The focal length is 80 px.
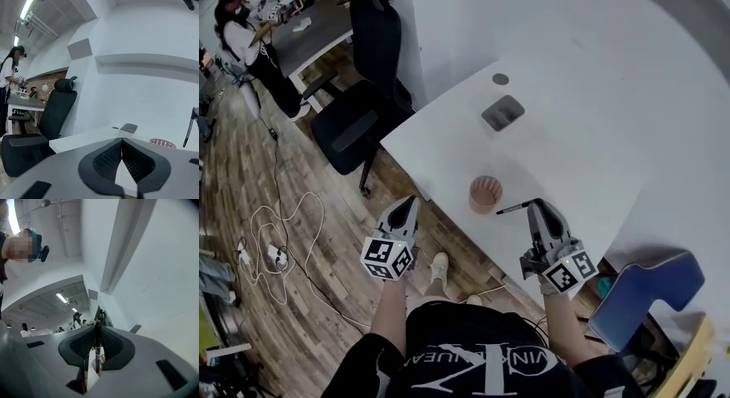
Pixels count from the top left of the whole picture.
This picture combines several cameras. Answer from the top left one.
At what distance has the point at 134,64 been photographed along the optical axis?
2.398 feet

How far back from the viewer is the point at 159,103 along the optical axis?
1.809 feet

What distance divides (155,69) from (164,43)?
0.285 metres

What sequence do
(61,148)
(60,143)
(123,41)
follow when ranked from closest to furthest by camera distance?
(61,148), (60,143), (123,41)

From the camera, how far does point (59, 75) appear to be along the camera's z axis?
4.989 feet

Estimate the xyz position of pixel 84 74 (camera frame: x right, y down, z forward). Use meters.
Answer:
(-0.169, -0.270, 0.834)

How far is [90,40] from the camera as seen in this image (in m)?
0.753

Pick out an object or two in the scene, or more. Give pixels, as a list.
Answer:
- marker [190,127]

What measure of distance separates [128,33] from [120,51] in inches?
12.35

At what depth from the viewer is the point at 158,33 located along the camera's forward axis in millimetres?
488

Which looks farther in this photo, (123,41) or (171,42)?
(123,41)

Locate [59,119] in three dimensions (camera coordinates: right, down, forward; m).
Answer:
(-0.351, 0.169, 0.638)

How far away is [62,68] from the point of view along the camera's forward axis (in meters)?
1.320

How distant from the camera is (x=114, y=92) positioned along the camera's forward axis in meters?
0.822

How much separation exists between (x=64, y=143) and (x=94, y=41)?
1.008 metres

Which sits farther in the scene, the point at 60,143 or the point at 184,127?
the point at 184,127

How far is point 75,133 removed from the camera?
802mm

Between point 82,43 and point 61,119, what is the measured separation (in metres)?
0.845
